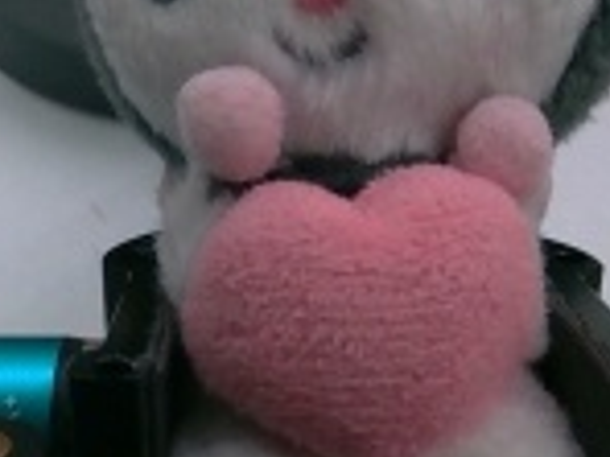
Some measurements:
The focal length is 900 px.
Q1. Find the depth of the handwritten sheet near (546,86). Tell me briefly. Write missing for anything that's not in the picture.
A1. missing

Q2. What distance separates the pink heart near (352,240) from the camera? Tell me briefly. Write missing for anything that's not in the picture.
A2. I'd estimate 8 centimeters.

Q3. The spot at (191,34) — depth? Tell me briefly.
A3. 8 centimeters from the camera.

